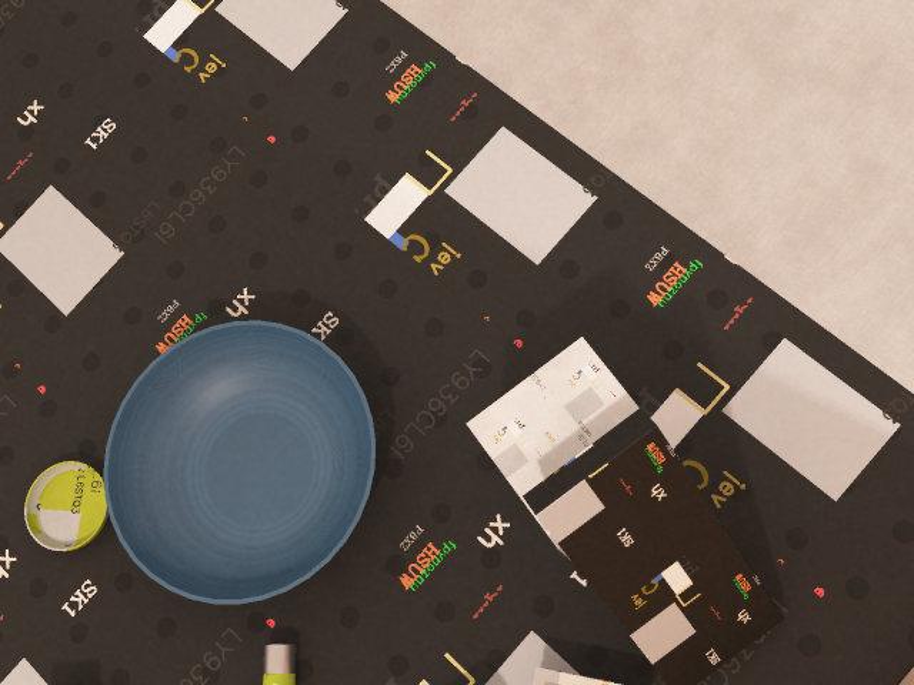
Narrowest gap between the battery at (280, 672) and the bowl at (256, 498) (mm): 34
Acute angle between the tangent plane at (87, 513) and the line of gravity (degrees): 90
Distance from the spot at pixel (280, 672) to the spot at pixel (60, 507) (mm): 213
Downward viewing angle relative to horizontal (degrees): 70
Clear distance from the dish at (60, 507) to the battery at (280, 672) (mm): 149
